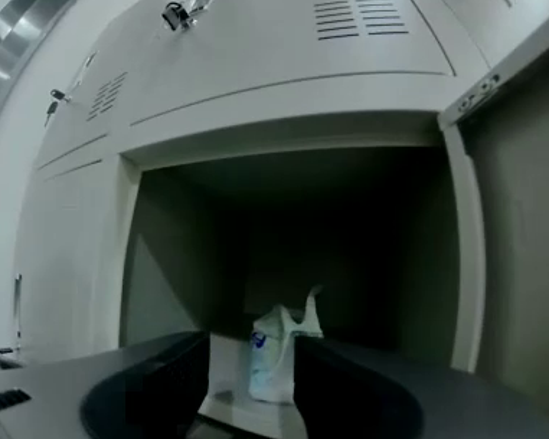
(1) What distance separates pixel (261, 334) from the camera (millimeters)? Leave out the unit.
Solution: 257
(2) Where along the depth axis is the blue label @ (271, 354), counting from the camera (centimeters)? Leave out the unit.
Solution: 21.8
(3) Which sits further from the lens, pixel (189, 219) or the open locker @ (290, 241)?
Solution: open locker @ (290, 241)
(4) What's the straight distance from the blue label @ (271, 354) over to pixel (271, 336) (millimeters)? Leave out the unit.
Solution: 30
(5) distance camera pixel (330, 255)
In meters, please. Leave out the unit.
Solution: 0.498
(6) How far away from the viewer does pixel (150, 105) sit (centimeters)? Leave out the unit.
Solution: 17.4
